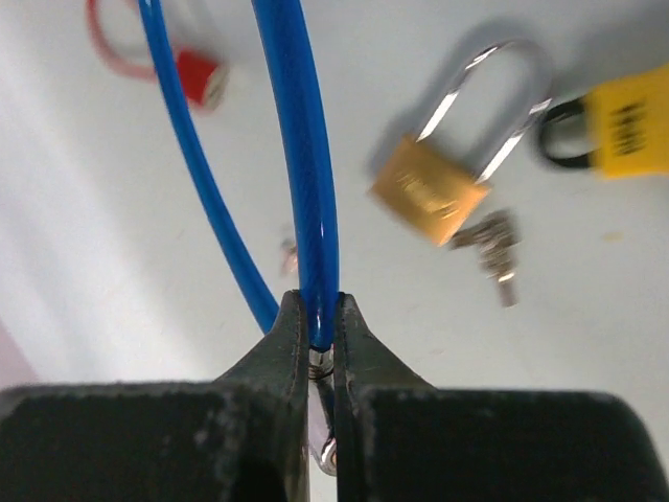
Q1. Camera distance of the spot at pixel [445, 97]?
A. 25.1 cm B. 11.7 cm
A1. A

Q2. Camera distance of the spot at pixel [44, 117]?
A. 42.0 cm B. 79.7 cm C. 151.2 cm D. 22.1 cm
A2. A

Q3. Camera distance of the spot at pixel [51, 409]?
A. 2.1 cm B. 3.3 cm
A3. B

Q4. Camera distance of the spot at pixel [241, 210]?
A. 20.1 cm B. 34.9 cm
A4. B

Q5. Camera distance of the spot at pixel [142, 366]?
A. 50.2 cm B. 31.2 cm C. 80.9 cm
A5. A

